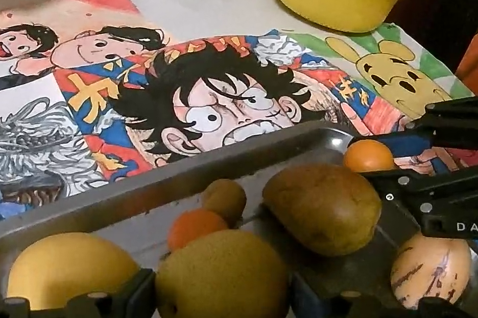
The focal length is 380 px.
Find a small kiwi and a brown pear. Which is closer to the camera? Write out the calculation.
Small kiwi: pixel (224, 195), depth ≈ 21.7 cm
Brown pear: pixel (323, 208), depth ≈ 19.6 cm
Compare the depths: 19.6 < 21.7
Closer to the camera: brown pear
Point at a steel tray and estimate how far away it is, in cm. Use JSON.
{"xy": [139, 185], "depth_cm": 22.2}
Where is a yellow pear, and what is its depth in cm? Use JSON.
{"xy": [223, 290], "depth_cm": 12.7}
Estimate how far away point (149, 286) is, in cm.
13.1
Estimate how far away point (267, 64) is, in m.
0.37
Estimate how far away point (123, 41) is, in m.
0.36
